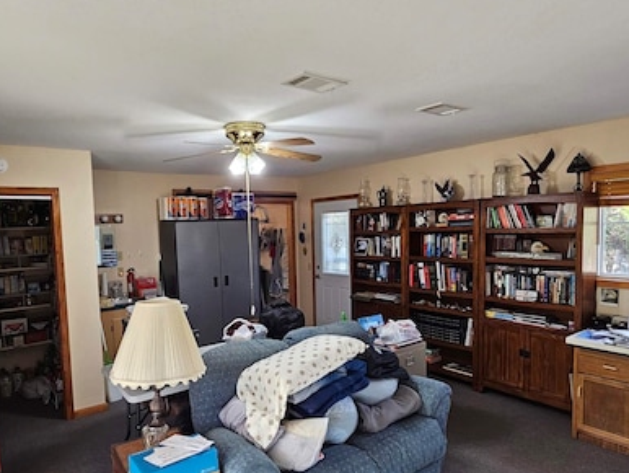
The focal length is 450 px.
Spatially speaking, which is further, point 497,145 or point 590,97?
point 497,145

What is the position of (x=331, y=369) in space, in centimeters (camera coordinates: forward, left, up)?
(239, -8, -71)

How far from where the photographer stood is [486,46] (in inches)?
77.6

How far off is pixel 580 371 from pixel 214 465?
281cm

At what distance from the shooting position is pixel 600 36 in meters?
1.93

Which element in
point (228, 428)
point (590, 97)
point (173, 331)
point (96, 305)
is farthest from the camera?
point (96, 305)

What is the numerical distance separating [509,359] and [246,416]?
2.73 m

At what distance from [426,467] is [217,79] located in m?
2.41

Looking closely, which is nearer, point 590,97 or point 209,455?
point 209,455

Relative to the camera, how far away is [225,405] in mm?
2492

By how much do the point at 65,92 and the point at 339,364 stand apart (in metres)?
2.04

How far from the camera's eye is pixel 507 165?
422cm

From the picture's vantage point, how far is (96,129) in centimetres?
307

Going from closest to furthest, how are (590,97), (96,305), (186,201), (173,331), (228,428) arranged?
(173,331) < (228,428) < (590,97) < (96,305) < (186,201)

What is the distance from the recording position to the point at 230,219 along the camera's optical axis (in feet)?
18.3

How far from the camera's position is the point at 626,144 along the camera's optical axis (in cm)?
358

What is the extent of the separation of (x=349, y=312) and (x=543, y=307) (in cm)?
245

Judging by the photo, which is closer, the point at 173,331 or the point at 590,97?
the point at 173,331

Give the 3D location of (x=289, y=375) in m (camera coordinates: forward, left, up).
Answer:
(2.25, 0.14, -0.71)

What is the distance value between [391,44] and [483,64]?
0.55 meters

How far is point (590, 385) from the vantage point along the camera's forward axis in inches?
133

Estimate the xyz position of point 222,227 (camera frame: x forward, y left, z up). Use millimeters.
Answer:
(5434, 1154, 101)

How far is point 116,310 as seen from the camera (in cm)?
448
